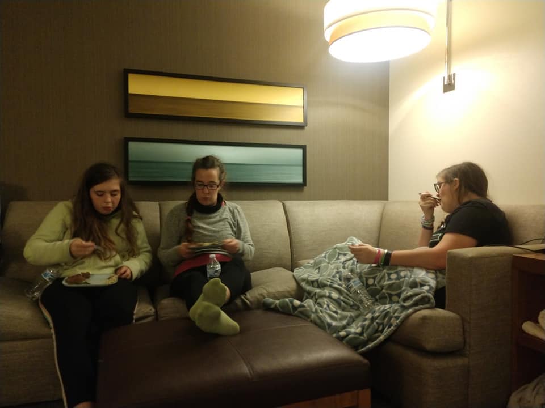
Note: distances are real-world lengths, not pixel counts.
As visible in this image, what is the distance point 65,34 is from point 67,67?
19 centimetres

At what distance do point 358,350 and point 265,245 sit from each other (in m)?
0.95

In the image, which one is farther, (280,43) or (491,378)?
(280,43)

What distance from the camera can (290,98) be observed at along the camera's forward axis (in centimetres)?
277

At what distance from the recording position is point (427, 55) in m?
2.62

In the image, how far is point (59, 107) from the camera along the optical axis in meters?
2.31

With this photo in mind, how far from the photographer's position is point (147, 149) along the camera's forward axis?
8.02 feet

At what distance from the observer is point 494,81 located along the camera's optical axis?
2098mm

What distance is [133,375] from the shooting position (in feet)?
3.69

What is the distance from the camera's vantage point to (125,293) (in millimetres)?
1662

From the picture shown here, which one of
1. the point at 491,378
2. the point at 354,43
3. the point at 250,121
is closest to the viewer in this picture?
the point at 491,378

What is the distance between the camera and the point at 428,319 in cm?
140

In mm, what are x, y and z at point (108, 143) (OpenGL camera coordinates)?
(-1016, 374, -2400)

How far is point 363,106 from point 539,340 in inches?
81.2

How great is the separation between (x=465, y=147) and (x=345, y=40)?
0.95 m

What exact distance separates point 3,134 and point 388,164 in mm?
2609

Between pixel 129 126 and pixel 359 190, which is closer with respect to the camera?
pixel 129 126

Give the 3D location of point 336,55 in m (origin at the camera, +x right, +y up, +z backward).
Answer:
(0.38, 0.89, -2.31)

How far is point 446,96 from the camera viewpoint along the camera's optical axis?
245 cm

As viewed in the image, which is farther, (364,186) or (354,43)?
(364,186)

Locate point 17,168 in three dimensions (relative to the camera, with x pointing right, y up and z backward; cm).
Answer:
(-148, 21, -225)

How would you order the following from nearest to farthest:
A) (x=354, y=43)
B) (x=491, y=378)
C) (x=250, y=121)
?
(x=491, y=378) → (x=354, y=43) → (x=250, y=121)

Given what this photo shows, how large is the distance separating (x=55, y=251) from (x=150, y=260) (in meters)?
0.42
